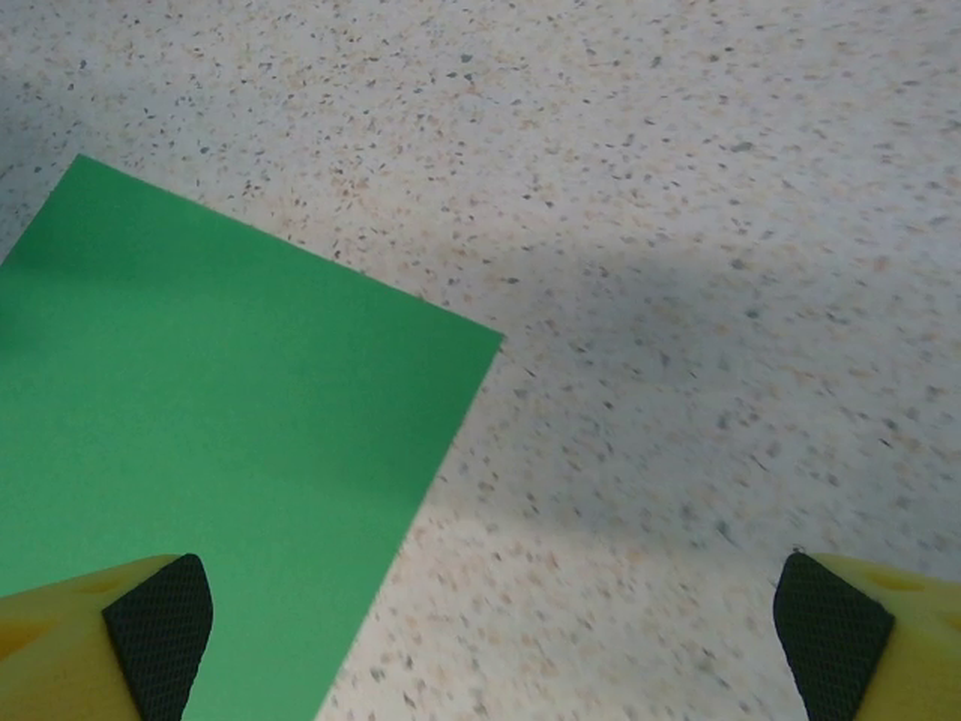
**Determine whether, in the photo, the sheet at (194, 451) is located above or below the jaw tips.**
The sheet at (194, 451) appears above the jaw tips in the photo.

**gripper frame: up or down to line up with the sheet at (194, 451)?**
It's down.

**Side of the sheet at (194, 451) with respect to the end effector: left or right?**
Easy: left.

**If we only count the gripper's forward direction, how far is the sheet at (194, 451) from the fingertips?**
The sheet at (194, 451) is 3.8 in ahead.

